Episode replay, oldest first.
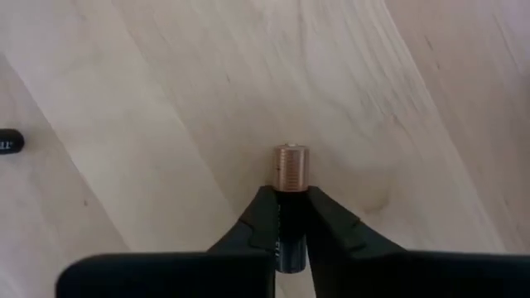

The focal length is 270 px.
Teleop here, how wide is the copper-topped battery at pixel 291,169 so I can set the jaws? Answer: Around 1.2 cm, I'd say.
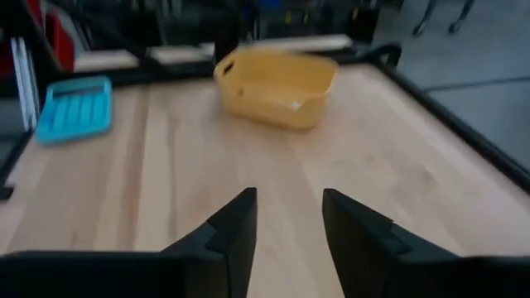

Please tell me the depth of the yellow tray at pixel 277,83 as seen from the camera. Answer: The depth is 54.3 cm.
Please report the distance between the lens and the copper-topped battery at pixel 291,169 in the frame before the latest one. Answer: It's about 9.4 cm away.
